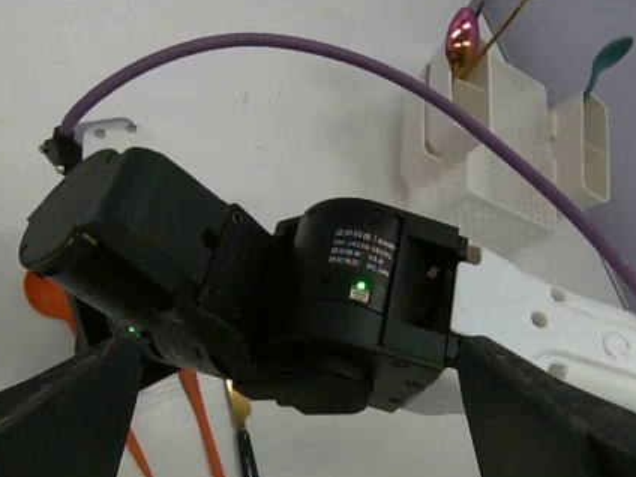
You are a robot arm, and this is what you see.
What is the depth value of pixel (437,278)? 240 mm.
How far does pixel (324,108) lie from the point of view of this shot? 646 mm.
What's the z-distance of pixel (194,47) from the camera? 331 mm.
For this image, determine the depth of pixel (494,231). 607 mm.
Depth-wise, how much farther is pixel (587,386) than pixel (98,405)? 108 mm.
Estimate the camera's range to pixel (227,296). 238 mm.
Please give distance of pixel (324,108) from pixel (98,405). 556 mm.
